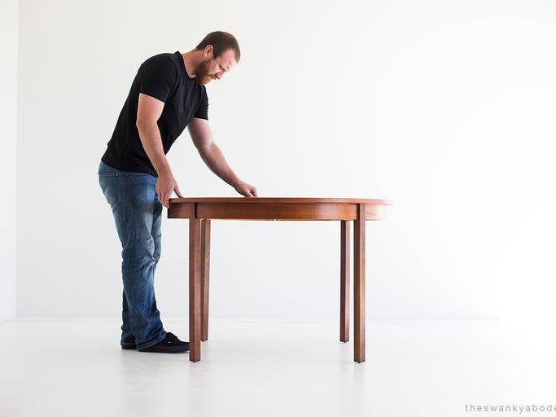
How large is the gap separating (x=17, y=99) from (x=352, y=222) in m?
2.10

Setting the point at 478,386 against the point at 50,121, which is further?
the point at 50,121

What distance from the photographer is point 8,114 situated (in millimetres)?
3636

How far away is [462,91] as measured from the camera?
3.80 metres

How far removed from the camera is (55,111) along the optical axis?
12.4 feet

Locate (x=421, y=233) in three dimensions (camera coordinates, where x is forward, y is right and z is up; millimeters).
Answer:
(3773, 853, -148)

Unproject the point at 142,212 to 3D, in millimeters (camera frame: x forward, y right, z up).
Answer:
(2589, -552, -18)

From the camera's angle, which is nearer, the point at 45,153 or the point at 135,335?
the point at 135,335

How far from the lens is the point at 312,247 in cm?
377

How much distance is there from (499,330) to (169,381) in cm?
199

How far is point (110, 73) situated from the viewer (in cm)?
378

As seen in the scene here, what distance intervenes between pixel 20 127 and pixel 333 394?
2.67 metres

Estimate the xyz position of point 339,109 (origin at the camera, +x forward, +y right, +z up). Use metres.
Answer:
(3.80, 0.37, 0.59)

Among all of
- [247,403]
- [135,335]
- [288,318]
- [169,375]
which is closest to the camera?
[247,403]

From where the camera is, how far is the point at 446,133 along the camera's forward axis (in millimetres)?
3791

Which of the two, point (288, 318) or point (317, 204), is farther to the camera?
point (288, 318)

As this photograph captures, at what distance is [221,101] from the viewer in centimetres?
378

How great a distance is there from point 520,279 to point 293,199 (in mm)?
2057

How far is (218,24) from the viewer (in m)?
3.79

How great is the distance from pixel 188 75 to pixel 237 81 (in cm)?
117

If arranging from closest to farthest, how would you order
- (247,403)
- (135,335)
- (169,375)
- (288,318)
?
1. (247,403)
2. (169,375)
3. (135,335)
4. (288,318)

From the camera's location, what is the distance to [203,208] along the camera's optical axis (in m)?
2.43

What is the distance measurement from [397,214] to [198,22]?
166cm
